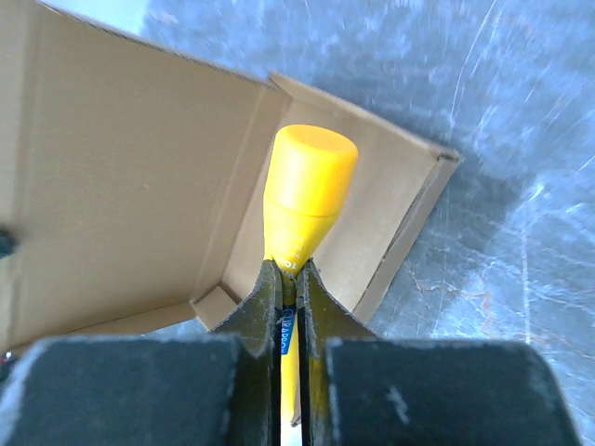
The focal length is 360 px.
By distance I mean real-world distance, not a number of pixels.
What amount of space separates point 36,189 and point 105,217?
40 mm

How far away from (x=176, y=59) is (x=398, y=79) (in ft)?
0.432

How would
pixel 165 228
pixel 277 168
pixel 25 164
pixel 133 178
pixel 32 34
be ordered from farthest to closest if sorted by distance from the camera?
1. pixel 165 228
2. pixel 133 178
3. pixel 25 164
4. pixel 32 34
5. pixel 277 168

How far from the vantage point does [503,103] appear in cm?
18.9

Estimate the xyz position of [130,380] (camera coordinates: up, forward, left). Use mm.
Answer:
(-15, 35, 16)

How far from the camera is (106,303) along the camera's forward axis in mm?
247

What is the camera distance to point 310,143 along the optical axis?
11.8 centimetres

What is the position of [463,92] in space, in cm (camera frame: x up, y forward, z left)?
(7.3, 20.1, -9.3)

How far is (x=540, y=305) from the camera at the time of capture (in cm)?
18.1

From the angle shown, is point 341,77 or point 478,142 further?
point 341,77

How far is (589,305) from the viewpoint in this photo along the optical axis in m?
0.169

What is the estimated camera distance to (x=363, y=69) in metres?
0.240

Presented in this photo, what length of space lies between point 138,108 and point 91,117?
0.024 meters

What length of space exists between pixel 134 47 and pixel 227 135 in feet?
0.265

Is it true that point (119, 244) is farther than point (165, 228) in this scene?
No

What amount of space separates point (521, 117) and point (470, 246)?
7.2 centimetres

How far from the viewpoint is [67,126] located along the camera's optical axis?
0.171m

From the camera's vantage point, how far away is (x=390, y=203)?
0.232 m

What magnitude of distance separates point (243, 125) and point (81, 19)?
0.368ft

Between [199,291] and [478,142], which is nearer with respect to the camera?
[478,142]

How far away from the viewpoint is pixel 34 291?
0.203 meters

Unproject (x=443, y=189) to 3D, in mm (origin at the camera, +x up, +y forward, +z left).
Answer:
(20, 210, -86)

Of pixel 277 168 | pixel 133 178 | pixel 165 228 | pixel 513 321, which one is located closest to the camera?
pixel 277 168
